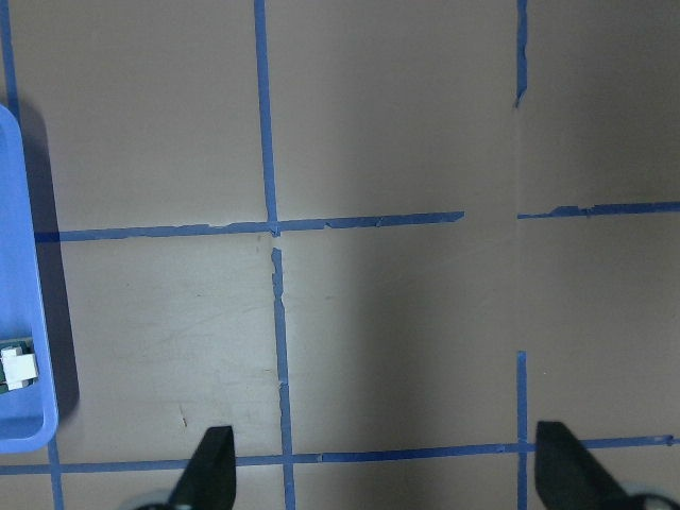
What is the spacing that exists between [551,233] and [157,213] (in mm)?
384

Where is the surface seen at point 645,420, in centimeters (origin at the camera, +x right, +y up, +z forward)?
(31.7, -17.4, 52.7)

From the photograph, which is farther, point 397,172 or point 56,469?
point 56,469

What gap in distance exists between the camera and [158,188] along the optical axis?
1.559 ft

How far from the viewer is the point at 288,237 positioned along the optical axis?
485 mm

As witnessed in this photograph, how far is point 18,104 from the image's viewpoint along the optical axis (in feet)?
1.509

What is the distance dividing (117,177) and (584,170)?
447mm

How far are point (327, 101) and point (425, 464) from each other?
38.8 centimetres

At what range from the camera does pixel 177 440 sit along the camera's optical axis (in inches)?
20.60

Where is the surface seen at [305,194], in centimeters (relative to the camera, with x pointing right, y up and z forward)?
(-4.1, 5.9, 47.8)

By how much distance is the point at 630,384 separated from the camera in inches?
20.43

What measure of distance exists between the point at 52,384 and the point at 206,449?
0.438m

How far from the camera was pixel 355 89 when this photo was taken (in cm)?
46.0

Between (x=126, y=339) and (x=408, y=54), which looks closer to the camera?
(x=408, y=54)

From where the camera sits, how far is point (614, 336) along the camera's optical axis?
508 millimetres

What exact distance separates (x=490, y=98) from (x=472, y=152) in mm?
52

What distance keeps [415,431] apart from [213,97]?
1.289 feet

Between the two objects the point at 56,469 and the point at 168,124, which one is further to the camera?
the point at 56,469

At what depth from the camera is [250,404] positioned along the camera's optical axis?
0.517 metres

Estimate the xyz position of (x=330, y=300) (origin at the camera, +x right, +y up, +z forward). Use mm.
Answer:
(-17, -44, 498)

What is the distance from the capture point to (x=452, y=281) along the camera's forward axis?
0.496 meters
